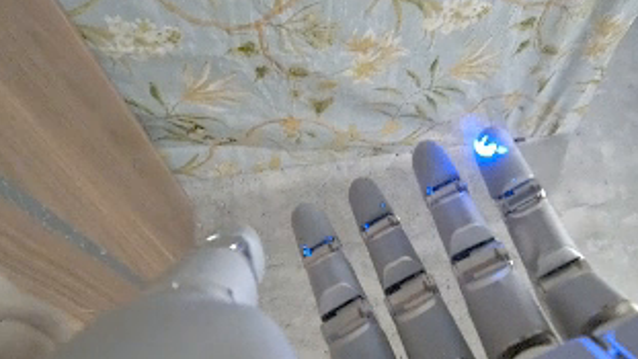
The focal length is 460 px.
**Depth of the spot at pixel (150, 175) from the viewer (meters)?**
0.807 m

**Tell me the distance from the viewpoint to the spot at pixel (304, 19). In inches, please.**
26.7 in

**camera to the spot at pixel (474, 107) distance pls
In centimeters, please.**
90.0 cm

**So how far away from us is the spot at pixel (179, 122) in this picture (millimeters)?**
839 mm

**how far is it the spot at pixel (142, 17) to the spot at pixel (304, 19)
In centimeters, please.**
19.5 cm

